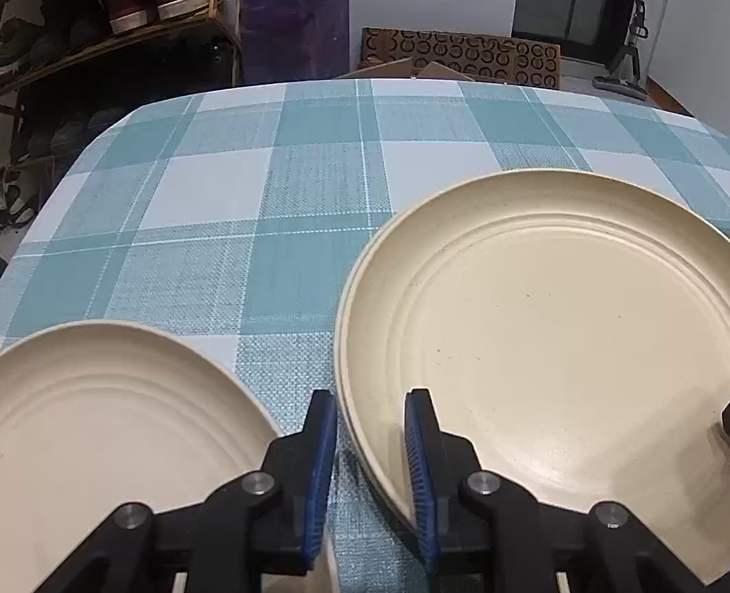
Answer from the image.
What's the range from the camera to the surface at (468, 0)? Report lengths in cm. Just the number.
Answer: 77.8
Is the surface at (71, 521) at less than 20 cm from the camera? (yes/no)
Answer: yes
Taking depth into account, what's the distance between the surface at (99, 416) and the surface at (554, 16)? Report lengths in cm. Just the number.
Answer: 187.3
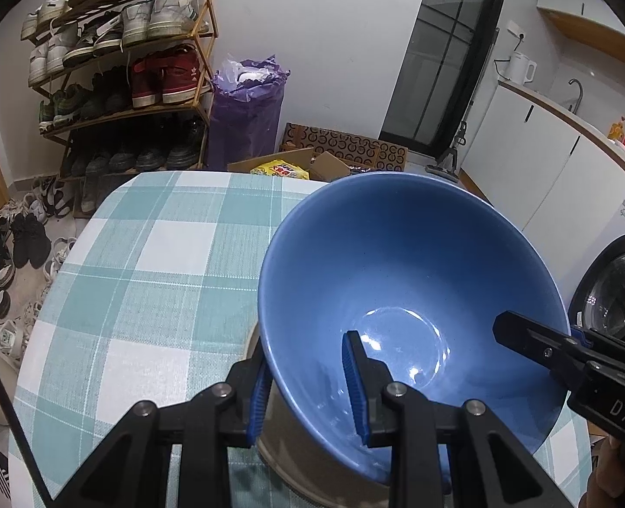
What's the range from the camera to the surface at (292, 63)? Report lengths in cm. Just the number.
Answer: 74.1
Is the surface at (262, 314) at less than 20 cm from the camera? (yes/no)
Answer: yes
Taking depth into account, what's the distance between the surface at (370, 400) and the surface at (264, 223)? Report lengths in cm. Just the number.
Answer: 25.3
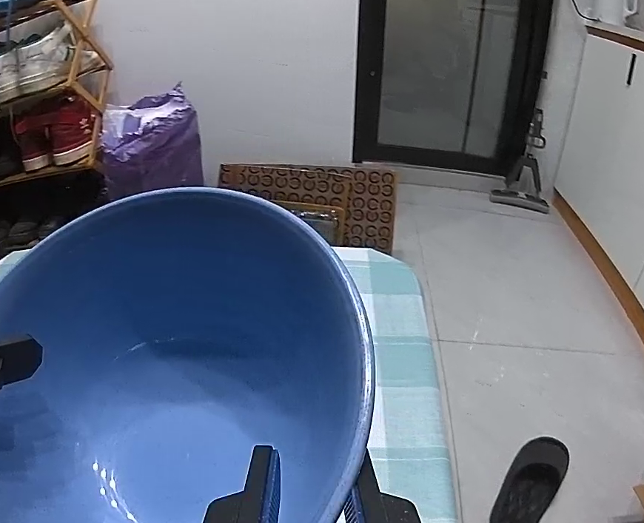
What's the range from the camera to the surface at (426, 126)? Report lengths in cm. Just the number.
Answer: 185.2
Is the surface at (121, 154) at less than 60 cm from the camera? (yes/no)
Answer: no
Taking depth into account, what's the distance between the surface at (426, 126) and the surface at (47, 126)? Report lengths in cm. Just the number.
Answer: 144.6
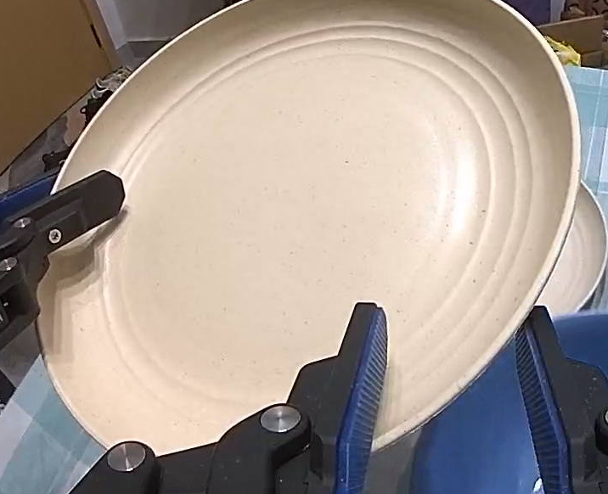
What's the range from the camera to the surface at (175, 148)? Report lengths in cm. Just the number.
Answer: 21.8
Is the surface at (23, 121) at less than 100 cm from the camera? (yes/no)
Answer: no
Taking depth into account, what's the distance between the surface at (23, 121) and the surface at (408, 394)? Report lengths in cm. Just the number.
Answer: 208.8
